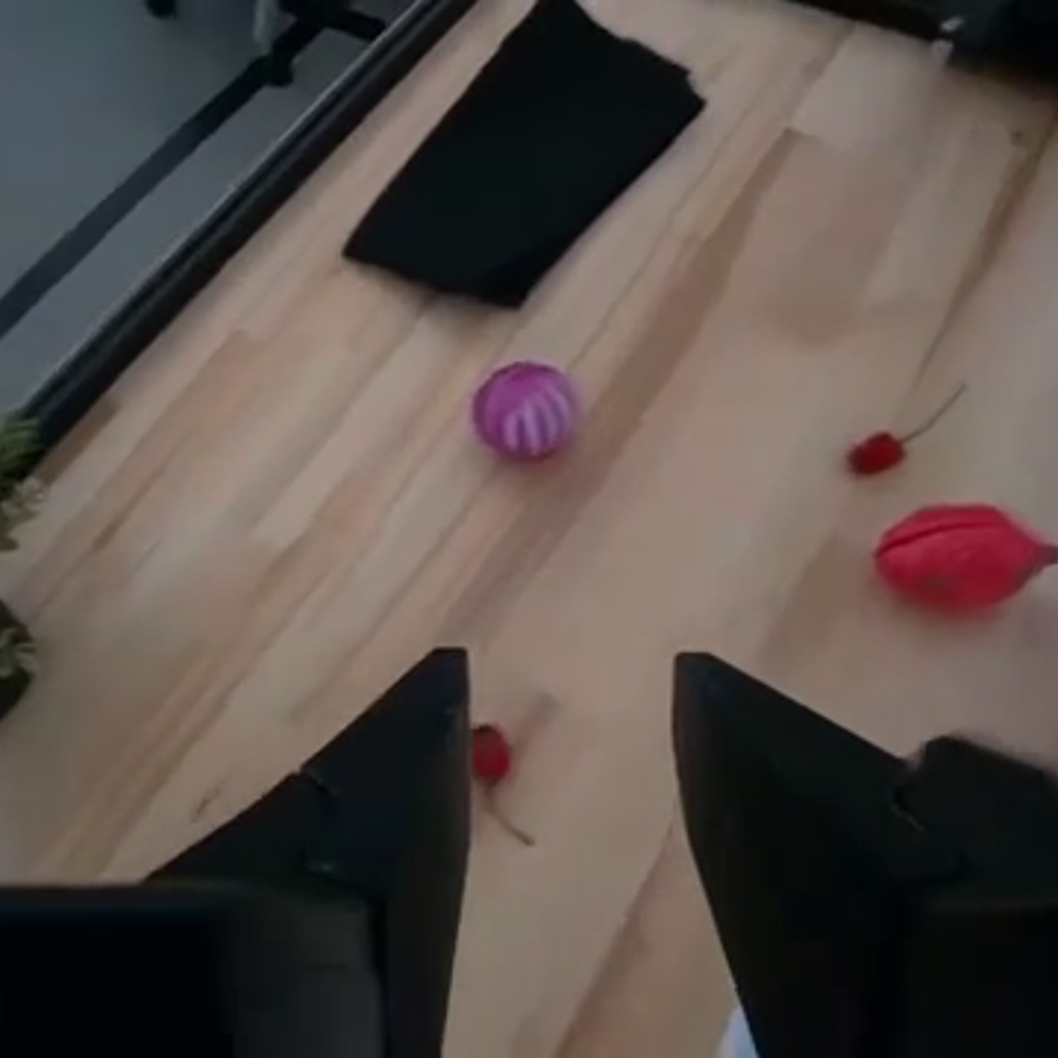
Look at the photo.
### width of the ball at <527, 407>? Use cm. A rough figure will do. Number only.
5

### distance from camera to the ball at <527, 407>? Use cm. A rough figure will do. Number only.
46

